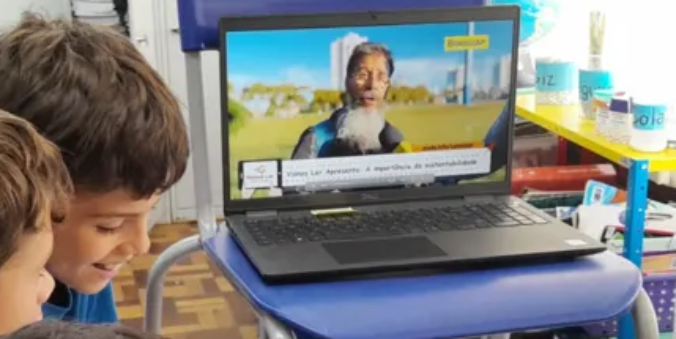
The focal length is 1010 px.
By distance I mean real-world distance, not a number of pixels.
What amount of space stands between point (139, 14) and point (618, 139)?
2.32 meters

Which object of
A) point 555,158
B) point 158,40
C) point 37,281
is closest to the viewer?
point 37,281

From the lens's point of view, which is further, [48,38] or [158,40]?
[158,40]

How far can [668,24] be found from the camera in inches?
124

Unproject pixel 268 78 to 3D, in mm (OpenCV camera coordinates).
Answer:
(-81, -105, 1187)

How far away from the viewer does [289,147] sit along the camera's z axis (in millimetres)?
1206

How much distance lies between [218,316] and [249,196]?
7.16ft

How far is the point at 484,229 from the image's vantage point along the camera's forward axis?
44.6 inches

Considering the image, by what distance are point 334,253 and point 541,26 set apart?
7.63 ft

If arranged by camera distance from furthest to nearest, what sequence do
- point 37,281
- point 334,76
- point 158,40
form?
point 158,40 → point 334,76 → point 37,281

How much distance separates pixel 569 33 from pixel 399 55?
8.44ft

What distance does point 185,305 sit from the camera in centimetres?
342

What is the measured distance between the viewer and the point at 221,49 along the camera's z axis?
1177mm

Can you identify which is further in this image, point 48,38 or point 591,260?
point 48,38

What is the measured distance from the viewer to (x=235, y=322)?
3.25 meters

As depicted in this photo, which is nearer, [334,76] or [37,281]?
[37,281]

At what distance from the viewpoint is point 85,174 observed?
124cm

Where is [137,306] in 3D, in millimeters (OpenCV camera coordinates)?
(-686, 469, 3417)

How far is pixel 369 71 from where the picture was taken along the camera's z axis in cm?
122

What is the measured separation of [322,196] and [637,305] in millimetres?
383

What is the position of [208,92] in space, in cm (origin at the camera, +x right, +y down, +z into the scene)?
(-46, -27, 364)

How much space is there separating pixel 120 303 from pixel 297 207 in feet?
7.79

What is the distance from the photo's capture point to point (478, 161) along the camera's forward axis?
4.16 ft
